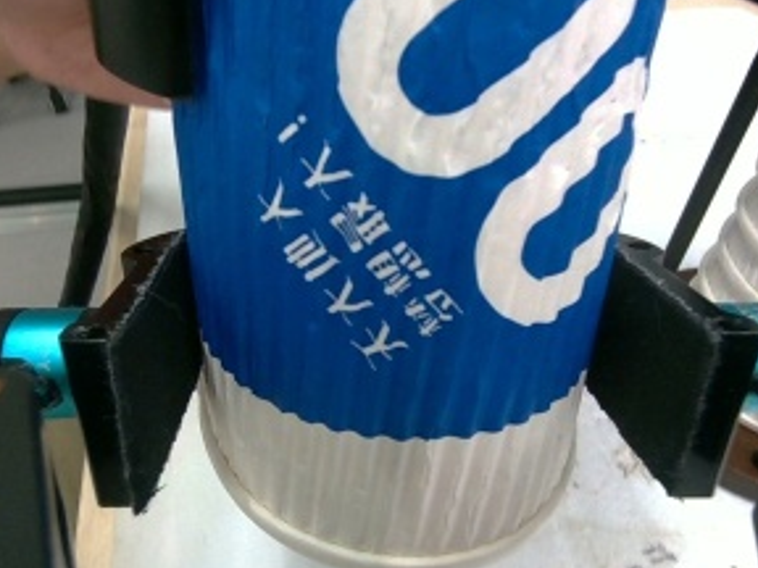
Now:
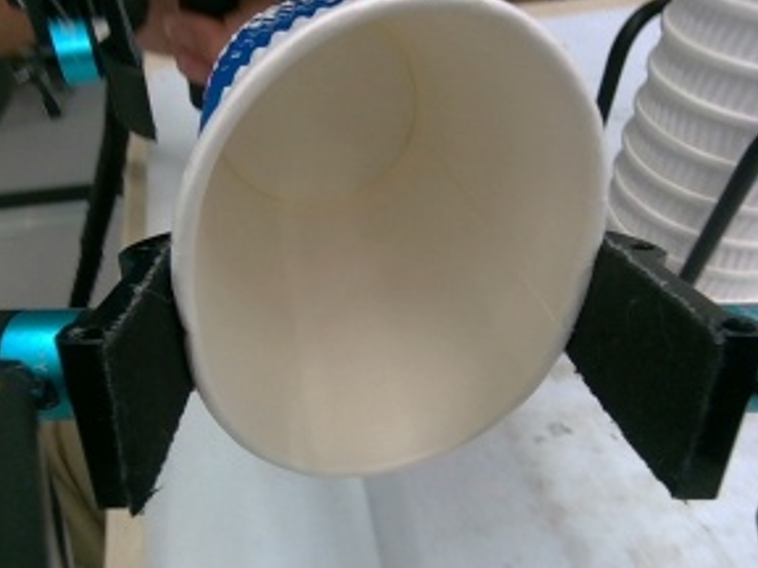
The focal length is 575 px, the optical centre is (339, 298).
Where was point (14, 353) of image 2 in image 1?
on the gripper
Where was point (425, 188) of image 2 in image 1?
hidden
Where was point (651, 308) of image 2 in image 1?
on the gripper
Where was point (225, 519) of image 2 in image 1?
out of view
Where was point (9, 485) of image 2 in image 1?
on the gripper
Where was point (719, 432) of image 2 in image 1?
on the gripper
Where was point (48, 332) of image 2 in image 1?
on the gripper
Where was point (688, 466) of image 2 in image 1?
on the gripper
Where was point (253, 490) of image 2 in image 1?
out of view
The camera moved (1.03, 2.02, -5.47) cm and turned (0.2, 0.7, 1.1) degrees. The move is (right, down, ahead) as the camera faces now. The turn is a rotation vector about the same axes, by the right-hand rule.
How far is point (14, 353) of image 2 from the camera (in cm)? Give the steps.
In image 1: it moves with the camera, so can't triangulate
Depth ≈ 7.9 cm
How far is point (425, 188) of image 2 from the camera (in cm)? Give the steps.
In image 1: hidden, so can't triangulate
Depth ≈ 14.8 cm
